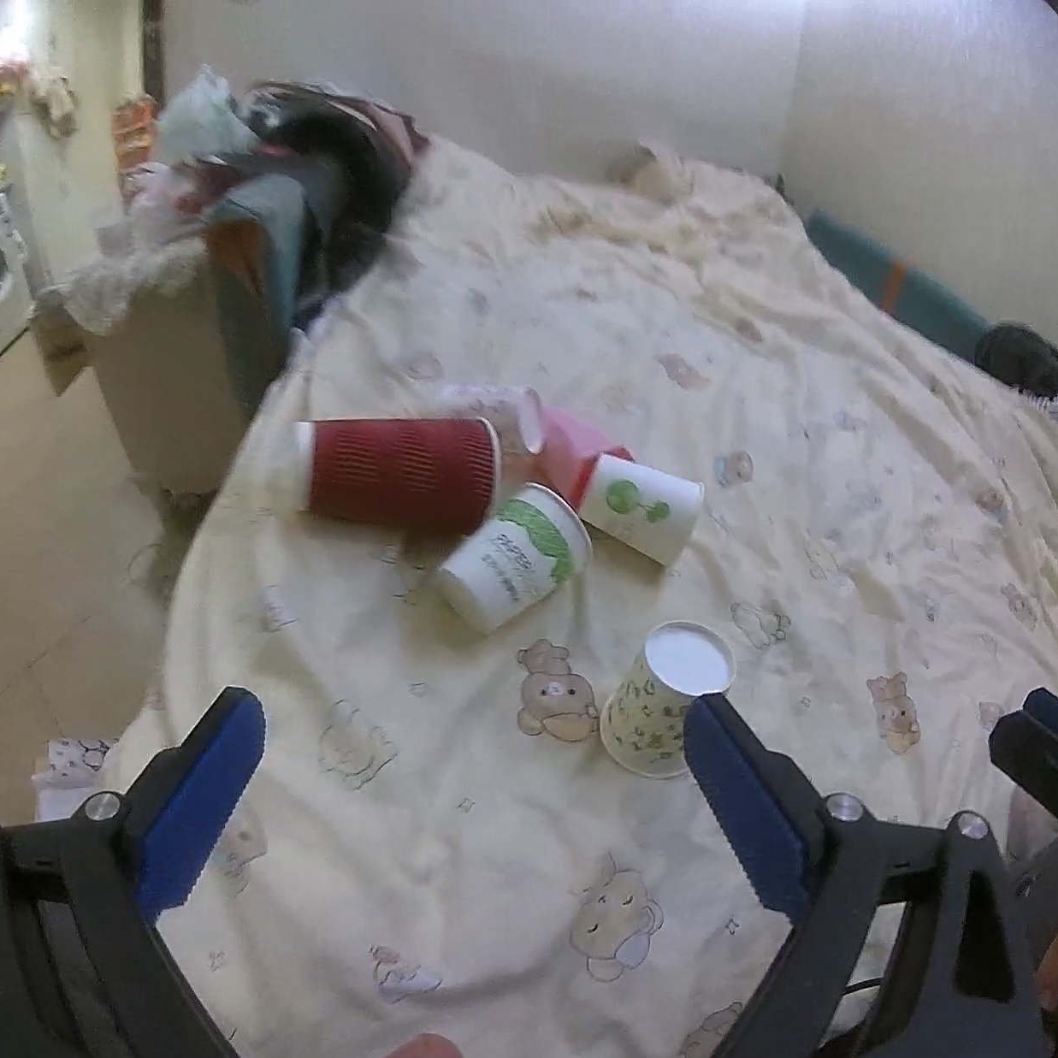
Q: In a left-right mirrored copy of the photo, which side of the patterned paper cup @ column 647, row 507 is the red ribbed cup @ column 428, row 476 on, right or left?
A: right
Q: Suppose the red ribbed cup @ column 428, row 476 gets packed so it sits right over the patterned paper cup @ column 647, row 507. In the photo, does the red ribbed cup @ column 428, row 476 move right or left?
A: right
